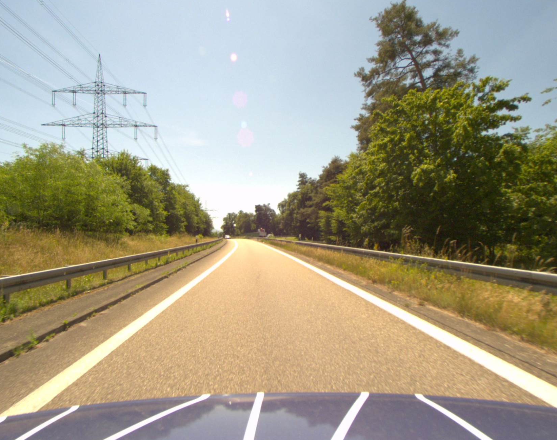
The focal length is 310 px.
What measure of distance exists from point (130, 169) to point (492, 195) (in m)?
32.8

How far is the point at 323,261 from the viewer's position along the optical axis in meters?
15.1

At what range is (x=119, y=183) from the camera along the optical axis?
999 inches

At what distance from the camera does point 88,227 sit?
71.1 ft

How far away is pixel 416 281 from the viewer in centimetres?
747

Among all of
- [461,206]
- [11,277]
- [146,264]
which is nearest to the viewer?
[11,277]

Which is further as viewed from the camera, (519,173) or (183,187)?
(183,187)

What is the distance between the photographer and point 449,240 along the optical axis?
490 inches

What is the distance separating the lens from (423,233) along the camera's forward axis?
12.1 meters

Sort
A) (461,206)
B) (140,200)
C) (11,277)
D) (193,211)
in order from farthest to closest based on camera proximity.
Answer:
(193,211) → (140,200) → (461,206) → (11,277)

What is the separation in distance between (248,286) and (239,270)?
440cm

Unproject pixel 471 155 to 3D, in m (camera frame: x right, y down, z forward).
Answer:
(7.42, -2.46, 12.62)

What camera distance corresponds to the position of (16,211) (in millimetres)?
15759

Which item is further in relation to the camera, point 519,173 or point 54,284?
point 519,173

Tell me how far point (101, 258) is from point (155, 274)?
274 cm

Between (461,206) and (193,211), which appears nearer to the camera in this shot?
(461,206)

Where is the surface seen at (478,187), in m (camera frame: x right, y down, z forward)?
(6.58, -1.02, 10.72)

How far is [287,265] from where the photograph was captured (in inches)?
598

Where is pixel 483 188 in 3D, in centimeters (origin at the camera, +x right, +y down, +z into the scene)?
(676, -100, 1077)

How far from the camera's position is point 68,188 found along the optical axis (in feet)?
52.5

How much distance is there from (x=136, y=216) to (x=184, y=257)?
15.3 meters

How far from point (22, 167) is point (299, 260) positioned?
15222mm

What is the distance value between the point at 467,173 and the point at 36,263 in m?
15.6
